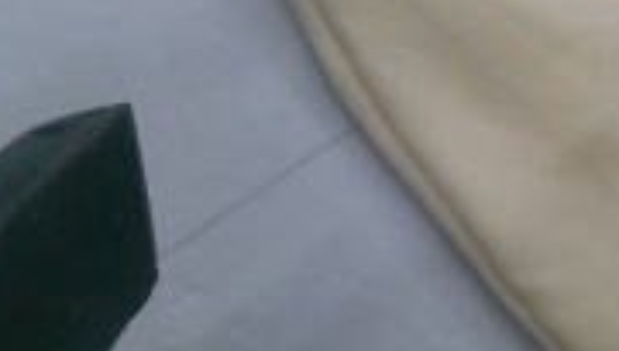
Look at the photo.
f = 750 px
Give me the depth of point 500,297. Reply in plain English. Estimated at 0.129 metres.
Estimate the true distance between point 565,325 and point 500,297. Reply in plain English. Just about 0.014 metres.
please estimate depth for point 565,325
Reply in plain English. That's 0.119 metres.
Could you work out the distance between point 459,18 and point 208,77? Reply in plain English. Roughly 0.053 metres in a straight line.
